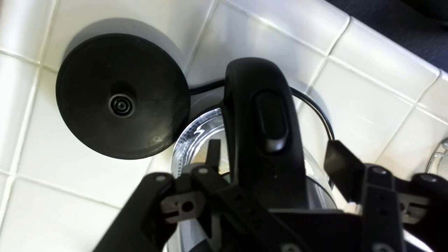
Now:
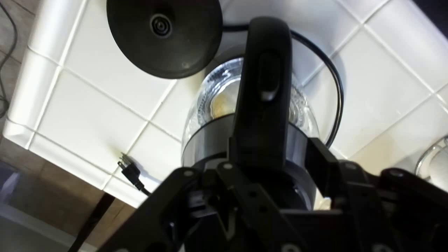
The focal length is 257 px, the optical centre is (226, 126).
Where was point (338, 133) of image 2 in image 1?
hidden
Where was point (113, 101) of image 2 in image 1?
[83, 199]
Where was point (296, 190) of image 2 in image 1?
moved
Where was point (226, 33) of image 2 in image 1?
[194, 96]
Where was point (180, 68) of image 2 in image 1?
[152, 144]
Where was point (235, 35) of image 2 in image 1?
[203, 95]
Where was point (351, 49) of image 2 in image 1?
[323, 81]
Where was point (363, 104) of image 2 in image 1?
[352, 131]
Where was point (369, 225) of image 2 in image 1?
on the gripper
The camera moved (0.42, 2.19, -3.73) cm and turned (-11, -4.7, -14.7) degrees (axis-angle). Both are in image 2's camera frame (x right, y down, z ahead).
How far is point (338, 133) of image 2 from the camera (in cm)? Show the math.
Match in image 1: hidden, so can't triangulate
Depth ~ 41.7 cm
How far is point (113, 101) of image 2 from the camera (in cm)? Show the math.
Match in image 1: (83, 199)
Lens distortion: small
Corrected for the turn = (83, 199) rotated by (11, 4.7, 14.7) degrees = (105, 113)
Shift in y = 113 - 101 = 12 px
Pixels from centre = 113 - 126 = -13 px
Depth = (focal length * move down - pixels from centre * move ahead) / shift = (257 * 2.19 - (-13) * (-3.73)) / 12 = (562.83 - 48.49) / 12 = 514.34 / 12 = 42.9 cm
